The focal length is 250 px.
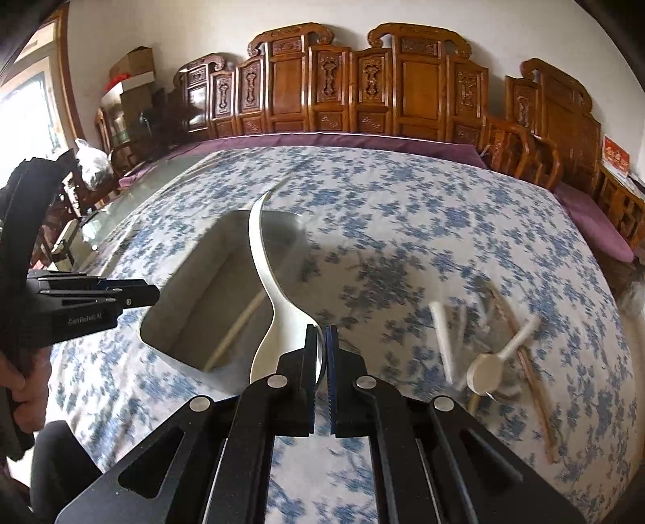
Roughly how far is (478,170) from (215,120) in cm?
152.3

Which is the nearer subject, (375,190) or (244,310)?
(244,310)

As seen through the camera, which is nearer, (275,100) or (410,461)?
(410,461)

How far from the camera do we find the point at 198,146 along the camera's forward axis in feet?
4.19

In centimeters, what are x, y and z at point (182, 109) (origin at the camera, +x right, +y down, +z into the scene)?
(-100.8, -117.9, 130.7)

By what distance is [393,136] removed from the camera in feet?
3.46

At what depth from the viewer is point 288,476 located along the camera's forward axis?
0.14 m

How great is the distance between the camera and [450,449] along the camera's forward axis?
47 millimetres

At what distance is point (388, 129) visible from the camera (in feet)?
3.42

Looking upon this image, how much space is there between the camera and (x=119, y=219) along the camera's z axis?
0.48m

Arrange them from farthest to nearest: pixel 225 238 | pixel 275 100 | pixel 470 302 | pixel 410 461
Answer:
1. pixel 275 100
2. pixel 225 238
3. pixel 470 302
4. pixel 410 461

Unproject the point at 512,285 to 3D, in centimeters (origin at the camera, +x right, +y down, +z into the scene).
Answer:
(24.7, 1.7, 25.1)

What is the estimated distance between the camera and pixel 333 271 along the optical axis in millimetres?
294

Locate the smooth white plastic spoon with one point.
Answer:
(264, 257)

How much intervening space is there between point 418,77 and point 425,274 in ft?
3.73

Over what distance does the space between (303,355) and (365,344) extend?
0.457ft

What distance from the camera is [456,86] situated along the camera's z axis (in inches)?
31.24

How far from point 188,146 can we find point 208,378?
1697mm
